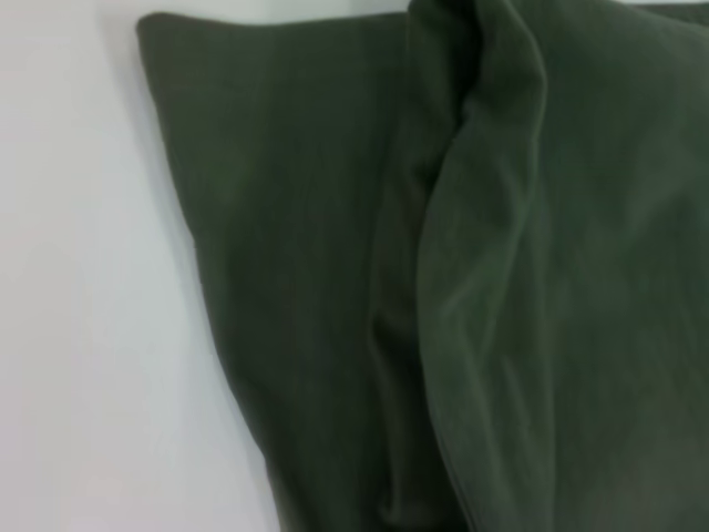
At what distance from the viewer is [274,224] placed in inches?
7.99

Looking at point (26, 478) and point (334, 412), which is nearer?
point (26, 478)

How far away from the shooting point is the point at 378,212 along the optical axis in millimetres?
215

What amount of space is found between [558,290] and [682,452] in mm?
73

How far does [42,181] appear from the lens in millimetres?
184

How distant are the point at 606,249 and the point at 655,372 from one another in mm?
46

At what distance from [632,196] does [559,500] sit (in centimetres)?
11.1

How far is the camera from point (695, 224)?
0.858 ft

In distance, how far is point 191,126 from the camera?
198 mm

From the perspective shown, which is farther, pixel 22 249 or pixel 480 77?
pixel 480 77

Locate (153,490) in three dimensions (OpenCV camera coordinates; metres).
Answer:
(-0.051, 0.058, 0.179)

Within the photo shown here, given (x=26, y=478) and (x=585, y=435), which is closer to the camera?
(x=26, y=478)

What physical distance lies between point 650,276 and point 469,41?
0.359ft

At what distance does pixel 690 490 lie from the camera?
0.767 ft

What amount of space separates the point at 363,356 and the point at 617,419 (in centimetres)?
9.2

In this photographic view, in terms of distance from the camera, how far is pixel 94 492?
17.4 cm

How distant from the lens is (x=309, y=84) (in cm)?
21.8

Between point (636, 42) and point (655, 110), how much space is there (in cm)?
2.6

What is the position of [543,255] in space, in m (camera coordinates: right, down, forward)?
(0.065, -0.005, 0.225)

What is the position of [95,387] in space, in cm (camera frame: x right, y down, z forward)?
(-6.6, 3.1, 17.9)

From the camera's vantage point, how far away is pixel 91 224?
0.186 m
